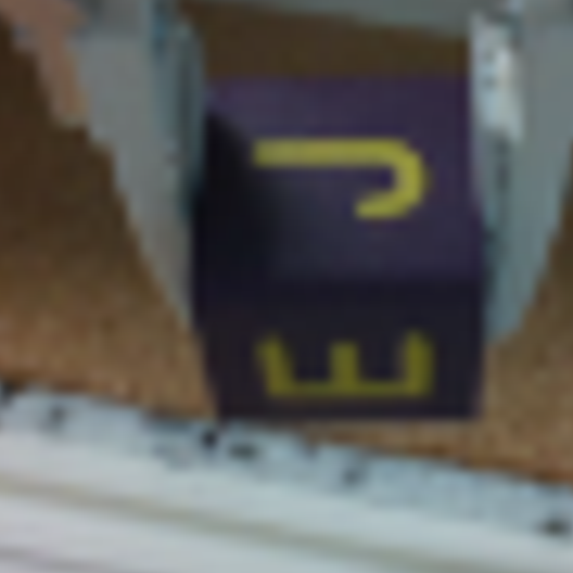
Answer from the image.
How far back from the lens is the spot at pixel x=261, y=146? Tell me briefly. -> 19cm from the camera.
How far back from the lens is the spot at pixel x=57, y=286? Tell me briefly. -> 28cm from the camera.
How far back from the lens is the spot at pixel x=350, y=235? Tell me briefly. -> 18cm from the camera.
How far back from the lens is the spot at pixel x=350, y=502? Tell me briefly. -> 24cm from the camera.
